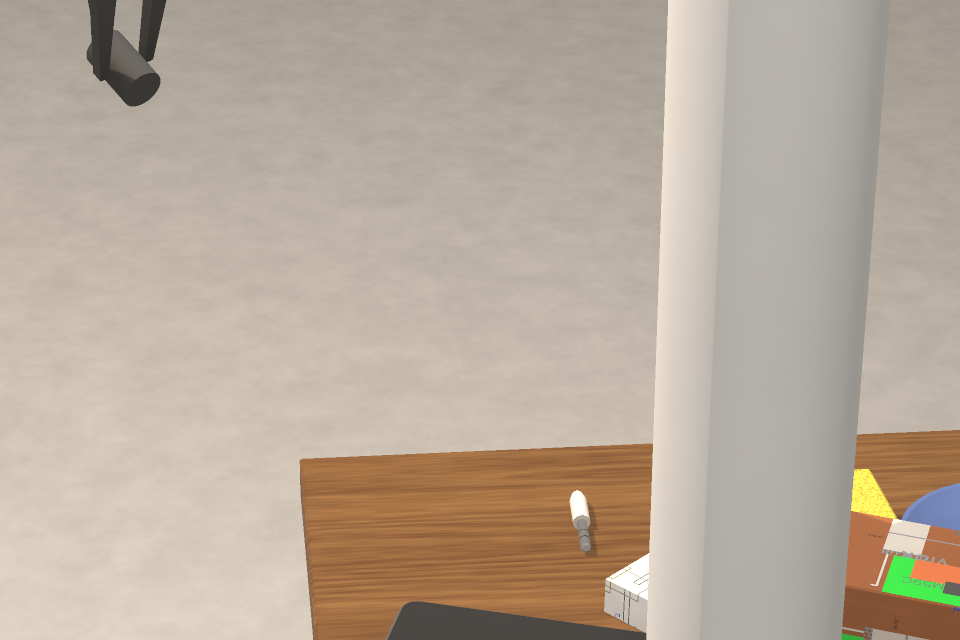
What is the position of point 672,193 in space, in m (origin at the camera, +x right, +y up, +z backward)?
(0.054, 0.036, -0.647)

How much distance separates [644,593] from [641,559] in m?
0.036

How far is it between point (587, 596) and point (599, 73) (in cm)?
271.0

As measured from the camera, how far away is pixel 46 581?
251.7 centimetres

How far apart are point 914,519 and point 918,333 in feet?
5.694

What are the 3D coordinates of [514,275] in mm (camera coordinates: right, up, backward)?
(49, 63, -3244)

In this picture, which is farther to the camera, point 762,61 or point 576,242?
point 576,242

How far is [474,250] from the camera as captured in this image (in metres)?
3.318

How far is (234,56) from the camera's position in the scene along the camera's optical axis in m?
4.041

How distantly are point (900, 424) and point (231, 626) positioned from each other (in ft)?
3.019

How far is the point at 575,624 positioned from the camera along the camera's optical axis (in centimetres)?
131.0

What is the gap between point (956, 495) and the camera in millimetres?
1425

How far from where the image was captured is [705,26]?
2.020 feet

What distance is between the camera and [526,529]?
1.417 metres

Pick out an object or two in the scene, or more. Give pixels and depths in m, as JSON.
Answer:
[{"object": "plug", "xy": [581, 518], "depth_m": 1.414}]

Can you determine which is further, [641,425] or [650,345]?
[650,345]

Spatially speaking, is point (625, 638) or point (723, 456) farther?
point (625, 638)

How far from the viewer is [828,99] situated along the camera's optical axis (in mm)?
616
